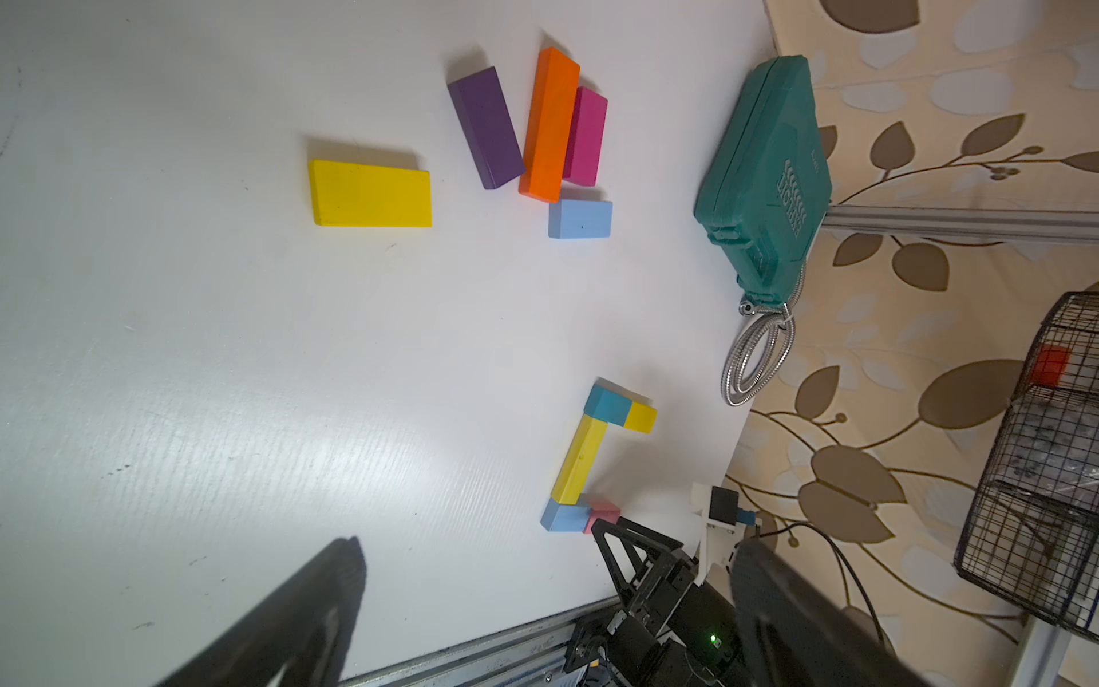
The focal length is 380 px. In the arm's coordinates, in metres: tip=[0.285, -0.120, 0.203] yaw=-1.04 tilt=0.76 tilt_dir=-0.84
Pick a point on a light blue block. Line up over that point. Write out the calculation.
Light blue block: pixel (577, 218)
Going straight down, the gripper lands at: (330, 354)
Error right in the image ≈ 0.183 m
Error up in the image ≈ 0.067 m
Image right, in the arm's axes = (cos(yaw), sin(yaw)) = (cos(-1.04), sin(-1.04)) = (0.506, -0.862)
Image up, in the arm's axes = (-sin(yaw), cos(yaw)) = (0.862, 0.506)
Move = error right * image right + error up * image up = 0.183 * (0.506, -0.862) + 0.067 * (0.862, 0.506) = (0.150, -0.124) m
Goal = tip + move = (0.285, -0.120) + (0.150, -0.124) = (0.435, -0.244) m
Length of the move = sqrt(0.150^2 + (-0.124)^2) = 0.195 m
Lined up before moving (within 0.02 m)? 0.195 >= 0.02, so no
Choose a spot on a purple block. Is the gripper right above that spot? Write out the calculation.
Purple block: pixel (475, 91)
Going straight down, the gripper lands at: (330, 354)
Error right in the image ≈ 0.097 m
Error up in the image ≈ 0.138 m
Image right, in the arm's axes = (cos(yaw), sin(yaw)) = (cos(-1.04), sin(-1.04)) = (0.506, -0.862)
Image up, in the arm's axes = (-sin(yaw), cos(yaw)) = (0.862, 0.506)
Move = error right * image right + error up * image up = 0.097 * (0.506, -0.862) + 0.138 * (0.862, 0.506) = (0.168, -0.014) m
Goal = tip + move = (0.285, -0.120) + (0.168, -0.014) = (0.453, -0.134) m
Length of the move = sqrt(0.168^2 + (-0.014)^2) = 0.169 m
Lined up (within 0.02 m)? 0.169 >= 0.02, so no
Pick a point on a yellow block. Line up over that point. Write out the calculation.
Yellow block: pixel (360, 194)
Going straight down, the gripper lands at: (330, 354)
Error right in the image ≈ 0.023 m
Error up in the image ≈ 0.083 m
Image right, in the arm's axes = (cos(yaw), sin(yaw)) = (cos(-1.04), sin(-1.04)) = (0.506, -0.862)
Image up, in the arm's axes = (-sin(yaw), cos(yaw)) = (0.862, 0.506)
Move = error right * image right + error up * image up = 0.023 * (0.506, -0.862) + 0.083 * (0.862, 0.506) = (0.083, 0.022) m
Goal = tip + move = (0.285, -0.120) + (0.083, 0.022) = (0.368, -0.098) m
Length of the move = sqrt(0.083^2 + 0.022^2) = 0.086 m
Lined up before moving (within 0.02 m)? 0.086 >= 0.02, so no
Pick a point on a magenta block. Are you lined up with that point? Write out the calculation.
Magenta block: pixel (589, 113)
Going straight down, the gripper lands at: (330, 354)
Error right in the image ≈ 0.192 m
Error up in the image ≈ 0.137 m
Image right, in the arm's axes = (cos(yaw), sin(yaw)) = (cos(-1.04), sin(-1.04)) = (0.506, -0.862)
Image up, in the arm's axes = (-sin(yaw), cos(yaw)) = (0.862, 0.506)
Move = error right * image right + error up * image up = 0.192 * (0.506, -0.862) + 0.137 * (0.862, 0.506) = (0.215, -0.096) m
Goal = tip + move = (0.285, -0.120) + (0.215, -0.096) = (0.500, -0.216) m
Length of the move = sqrt(0.215^2 + (-0.096)^2) = 0.235 m
Lined up (within 0.02 m)? 0.235 >= 0.02, so no
